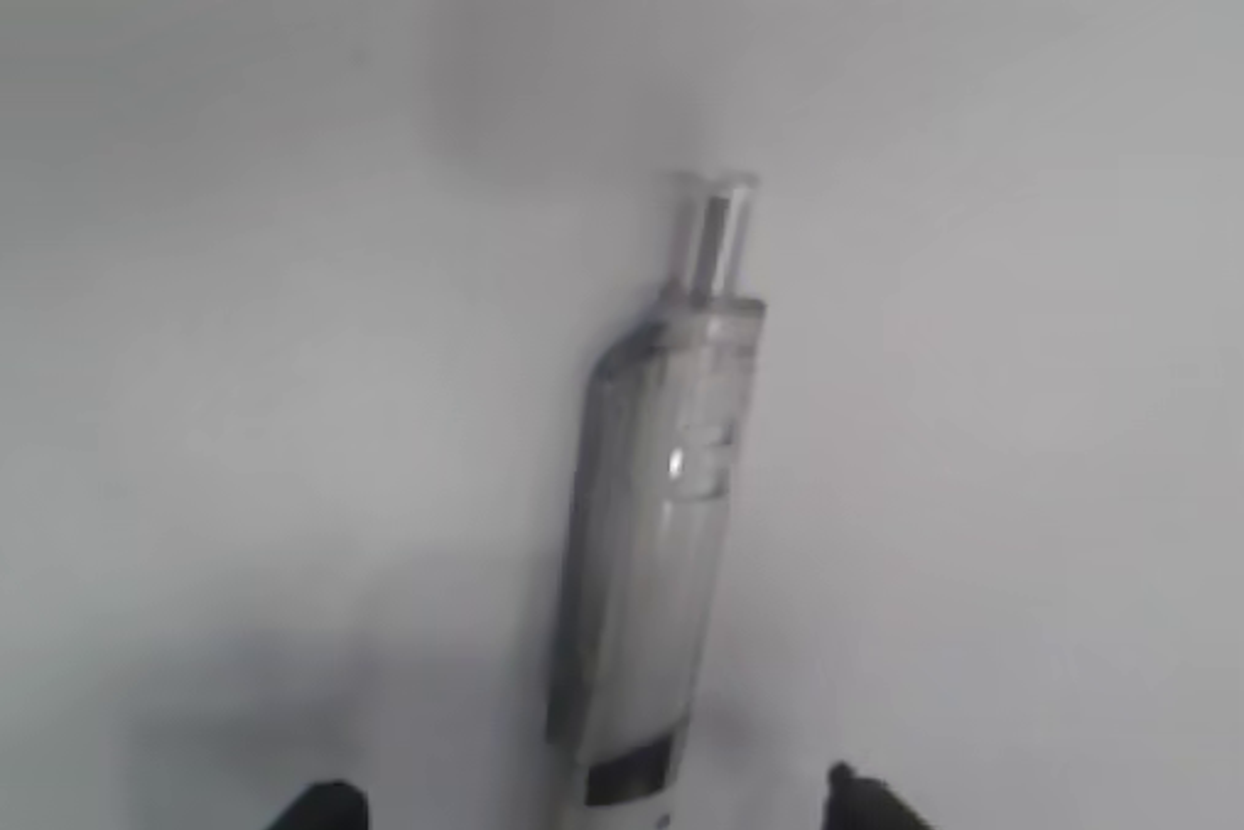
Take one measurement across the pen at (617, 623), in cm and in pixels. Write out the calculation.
Actual size: about 1.5 cm
Edge pixels: (558, 612), (706, 640)
Apparent size = sqrt((706 - 558)^2 + (640 - 612)^2) = 151 px
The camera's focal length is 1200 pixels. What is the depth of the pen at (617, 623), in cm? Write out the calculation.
Depth = focal length * actual size / apparent size = 1200 * 1.5 / 151 = 11.9 cm
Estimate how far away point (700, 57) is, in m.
0.111
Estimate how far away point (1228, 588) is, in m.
0.125
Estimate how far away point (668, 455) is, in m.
0.117
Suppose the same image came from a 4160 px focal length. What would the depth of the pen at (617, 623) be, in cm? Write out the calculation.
Depth = focal length * actual size / apparent size = 4160 * 1.5 / 151 = 41.3 cm
